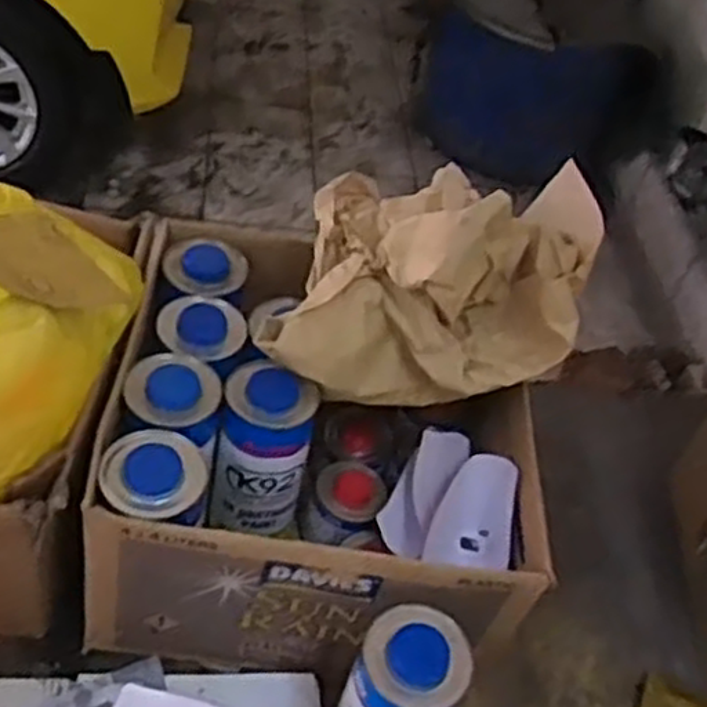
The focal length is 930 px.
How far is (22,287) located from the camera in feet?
2.239

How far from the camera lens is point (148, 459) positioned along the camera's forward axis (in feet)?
2.412

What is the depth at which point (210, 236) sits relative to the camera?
945mm

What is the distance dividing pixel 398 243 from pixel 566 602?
458 millimetres

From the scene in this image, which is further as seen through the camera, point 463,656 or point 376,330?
point 376,330

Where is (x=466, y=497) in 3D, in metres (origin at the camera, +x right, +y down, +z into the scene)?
(0.108, 0.138, 0.890)

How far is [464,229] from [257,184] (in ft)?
6.514

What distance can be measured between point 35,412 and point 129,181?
180.0 cm

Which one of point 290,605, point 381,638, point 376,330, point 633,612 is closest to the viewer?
point 381,638

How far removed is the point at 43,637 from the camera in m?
0.824

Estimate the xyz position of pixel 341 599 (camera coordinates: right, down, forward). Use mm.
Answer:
(-9, 201, 757)

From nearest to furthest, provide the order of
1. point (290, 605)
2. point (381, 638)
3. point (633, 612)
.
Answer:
point (381, 638), point (290, 605), point (633, 612)

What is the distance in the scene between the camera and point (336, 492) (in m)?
0.913

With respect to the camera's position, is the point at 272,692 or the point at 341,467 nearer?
the point at 272,692

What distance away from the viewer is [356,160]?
2.699 metres

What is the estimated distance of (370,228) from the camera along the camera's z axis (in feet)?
2.833

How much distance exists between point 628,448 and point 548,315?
386 mm

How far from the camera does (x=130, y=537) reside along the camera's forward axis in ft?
2.306

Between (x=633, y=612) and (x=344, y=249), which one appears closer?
(x=344, y=249)

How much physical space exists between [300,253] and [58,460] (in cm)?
35.6

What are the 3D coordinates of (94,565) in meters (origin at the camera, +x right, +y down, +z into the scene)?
(-0.205, 0.168, 0.739)

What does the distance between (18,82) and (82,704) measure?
165.4 cm

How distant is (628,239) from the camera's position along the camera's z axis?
2591 millimetres
